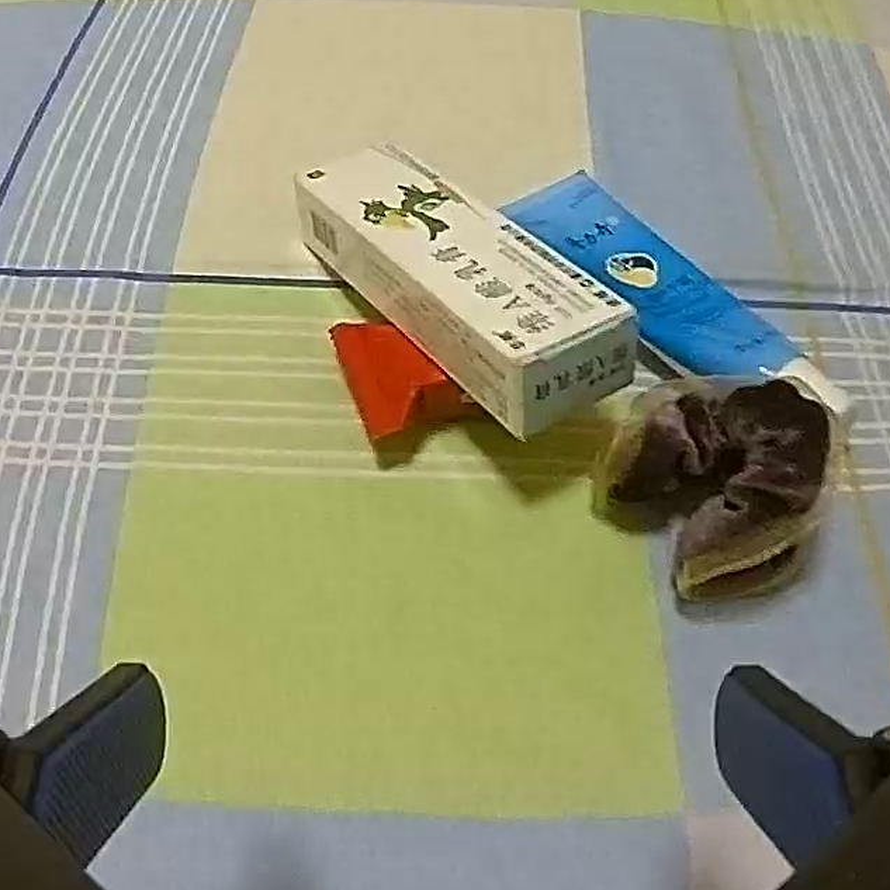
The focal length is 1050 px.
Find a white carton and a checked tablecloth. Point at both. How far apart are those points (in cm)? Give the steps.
White carton: pixel (463, 283), depth: about 28.0 cm
Checked tablecloth: pixel (414, 599), depth: about 27.8 cm
Gap across the image: about 8.5 cm
Depth gap = 28.0 - 27.8 = 0.2 cm
Straight-line distance = sqrt(gap across the image^2 + depth gap^2) = sqrt(8.5^2 + 0.2^2) = 8.5 cm
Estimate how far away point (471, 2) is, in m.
0.450
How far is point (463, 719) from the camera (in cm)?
25.8
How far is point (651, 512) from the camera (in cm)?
29.9
